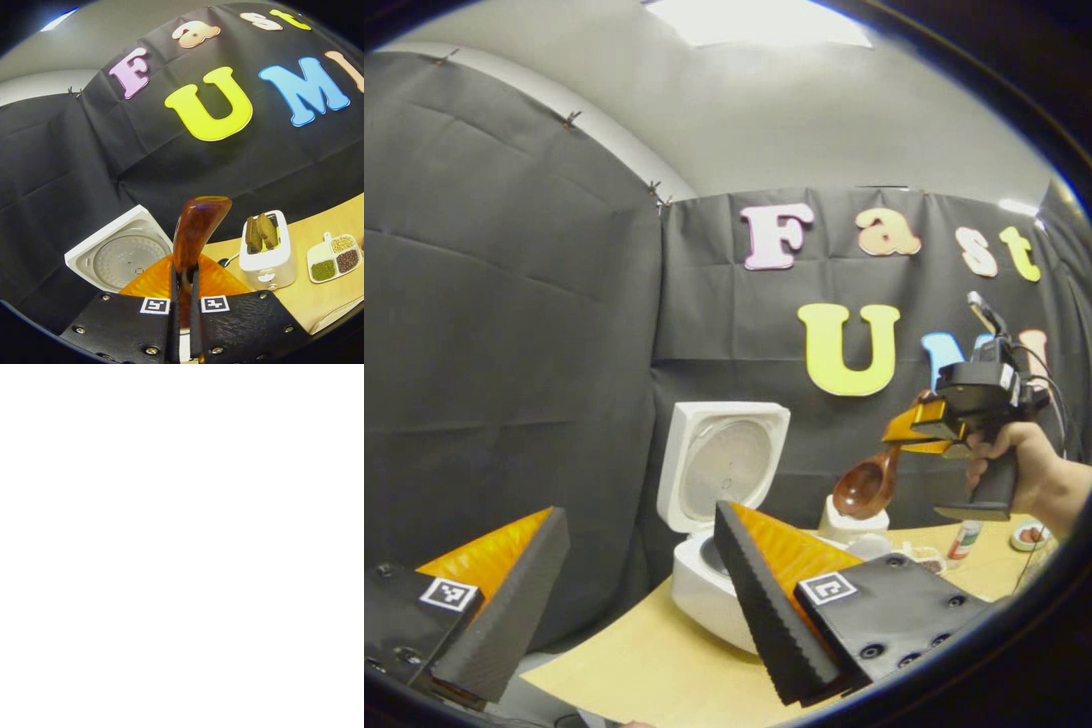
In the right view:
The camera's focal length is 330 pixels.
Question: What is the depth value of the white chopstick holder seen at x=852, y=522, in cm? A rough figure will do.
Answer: 57 centimeters

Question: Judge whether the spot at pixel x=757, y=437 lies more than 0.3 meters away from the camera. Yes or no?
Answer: Yes

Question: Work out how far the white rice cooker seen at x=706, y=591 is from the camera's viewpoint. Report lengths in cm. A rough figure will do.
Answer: 37 centimeters

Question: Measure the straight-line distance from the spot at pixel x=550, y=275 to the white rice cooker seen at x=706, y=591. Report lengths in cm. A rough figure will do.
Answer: 88 centimeters

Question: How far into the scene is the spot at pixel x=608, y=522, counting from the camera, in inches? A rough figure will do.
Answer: 36 inches

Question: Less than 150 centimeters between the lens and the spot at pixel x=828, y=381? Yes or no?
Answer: Yes

